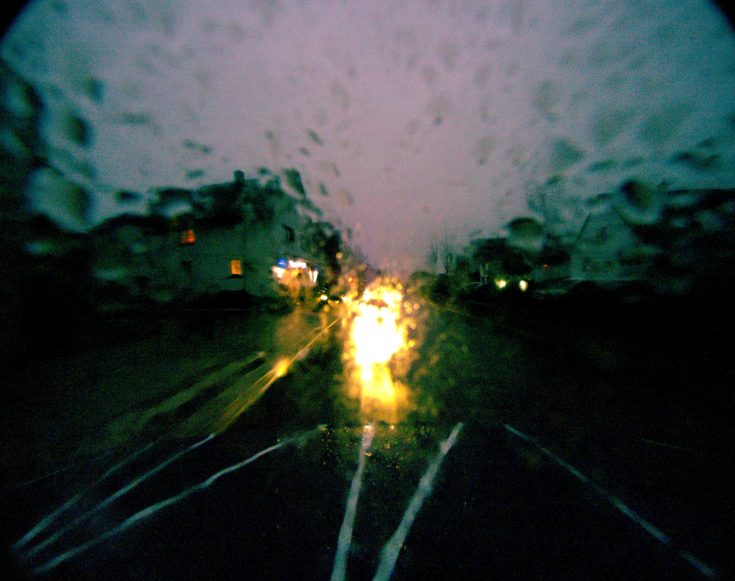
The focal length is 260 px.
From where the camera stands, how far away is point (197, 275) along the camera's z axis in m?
19.2

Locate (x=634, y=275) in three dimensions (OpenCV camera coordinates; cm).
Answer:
(2048, -115, 1991)

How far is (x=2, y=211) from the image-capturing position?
5.11 metres

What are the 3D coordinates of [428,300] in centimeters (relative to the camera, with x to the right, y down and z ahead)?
(633, 101, 2705)

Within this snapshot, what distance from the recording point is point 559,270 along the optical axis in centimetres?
3648

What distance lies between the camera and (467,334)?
9814 mm

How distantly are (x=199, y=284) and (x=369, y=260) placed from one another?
1133 inches

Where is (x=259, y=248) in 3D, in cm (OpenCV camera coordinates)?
(-711, -279, 1768)

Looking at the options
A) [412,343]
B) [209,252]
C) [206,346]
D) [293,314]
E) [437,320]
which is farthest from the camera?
[209,252]

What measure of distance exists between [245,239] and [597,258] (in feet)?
97.4

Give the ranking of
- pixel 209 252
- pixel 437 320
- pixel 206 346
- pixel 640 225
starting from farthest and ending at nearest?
pixel 640 225 → pixel 209 252 → pixel 437 320 → pixel 206 346

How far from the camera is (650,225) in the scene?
20.3 m

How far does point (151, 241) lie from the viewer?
20.1 meters

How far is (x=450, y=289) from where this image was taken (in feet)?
68.7

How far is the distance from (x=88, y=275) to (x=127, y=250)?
18.9 ft

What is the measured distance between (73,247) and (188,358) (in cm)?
3590

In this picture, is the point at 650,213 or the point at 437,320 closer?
the point at 437,320

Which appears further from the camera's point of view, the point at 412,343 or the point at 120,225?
the point at 120,225

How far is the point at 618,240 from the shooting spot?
2142 centimetres

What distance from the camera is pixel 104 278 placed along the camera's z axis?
71.8 feet

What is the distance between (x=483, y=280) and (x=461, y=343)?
176ft

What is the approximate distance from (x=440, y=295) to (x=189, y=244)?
2025 centimetres

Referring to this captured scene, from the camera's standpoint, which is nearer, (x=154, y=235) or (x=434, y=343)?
(x=434, y=343)
